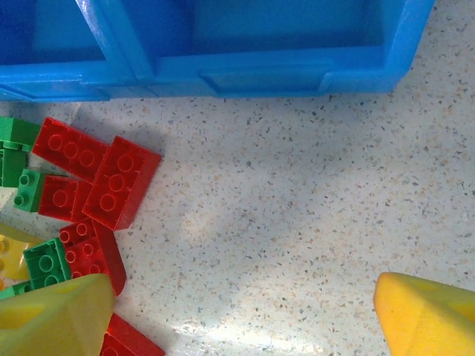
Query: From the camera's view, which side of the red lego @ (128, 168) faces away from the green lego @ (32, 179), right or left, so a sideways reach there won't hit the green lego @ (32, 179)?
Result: right
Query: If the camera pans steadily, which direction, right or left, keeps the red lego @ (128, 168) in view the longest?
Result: left
